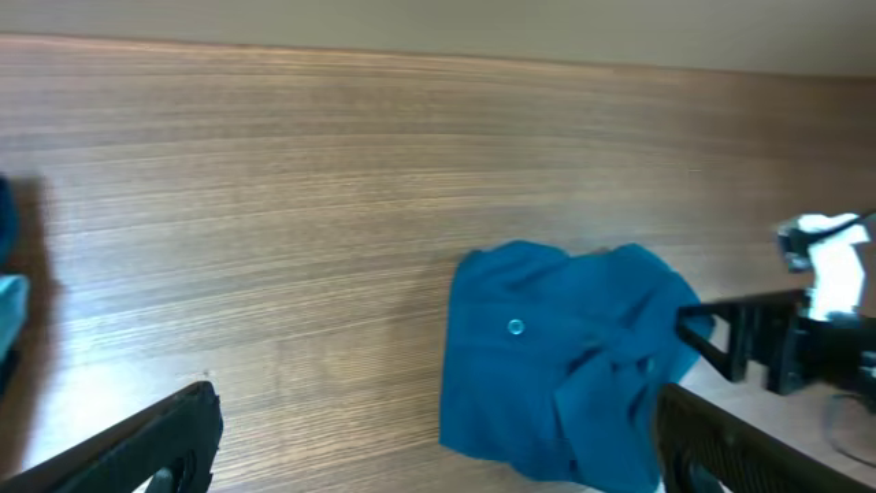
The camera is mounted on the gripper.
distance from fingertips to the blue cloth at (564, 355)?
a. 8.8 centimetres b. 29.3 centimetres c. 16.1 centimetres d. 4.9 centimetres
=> b. 29.3 centimetres
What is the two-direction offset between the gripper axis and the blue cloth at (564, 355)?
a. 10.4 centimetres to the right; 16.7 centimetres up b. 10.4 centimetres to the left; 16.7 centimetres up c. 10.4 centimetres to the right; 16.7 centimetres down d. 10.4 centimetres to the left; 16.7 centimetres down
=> c. 10.4 centimetres to the right; 16.7 centimetres down
